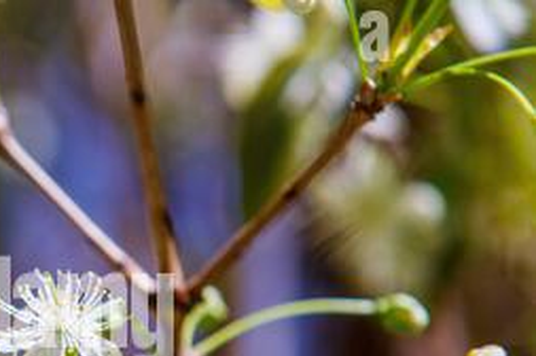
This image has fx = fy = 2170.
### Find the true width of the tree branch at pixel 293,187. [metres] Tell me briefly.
Roughly 0.002 metres.

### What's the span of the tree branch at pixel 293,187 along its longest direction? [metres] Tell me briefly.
Maybe 0.034 metres.

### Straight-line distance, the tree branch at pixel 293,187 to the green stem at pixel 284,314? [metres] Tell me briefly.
Roughly 0.026 metres in a straight line.

